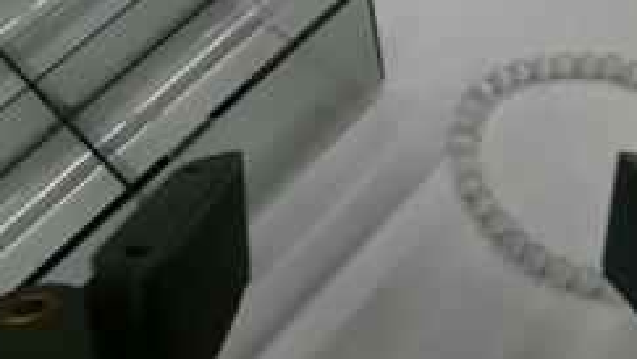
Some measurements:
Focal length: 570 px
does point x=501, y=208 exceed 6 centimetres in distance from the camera yes
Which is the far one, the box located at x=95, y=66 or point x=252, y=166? Seen from the camera, of the box located at x=95, y=66 and point x=252, y=166 the further one is the box located at x=95, y=66.
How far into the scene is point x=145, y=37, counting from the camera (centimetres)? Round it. Point x=145, y=37 sits 16 centimetres from the camera.
